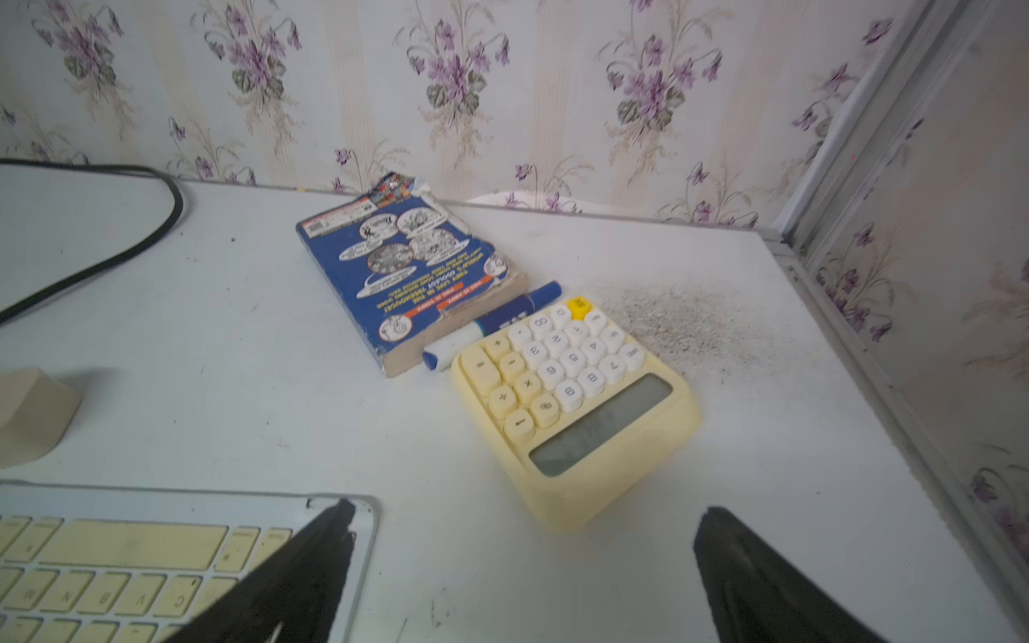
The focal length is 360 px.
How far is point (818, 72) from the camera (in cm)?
36.9
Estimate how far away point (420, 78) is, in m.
0.420
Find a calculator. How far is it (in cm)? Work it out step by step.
Position in the image: (579, 411)
Edges: (525, 317), (633, 485)
Span in the image = √((633 - 525)² + (485 - 317)²) = 200 px
Actual span ≈ 12.7 cm
Distance from the camera = focal length · actual span / span in the image = 360 · 12.7 / 200 = 22.9 cm
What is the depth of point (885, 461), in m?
0.232
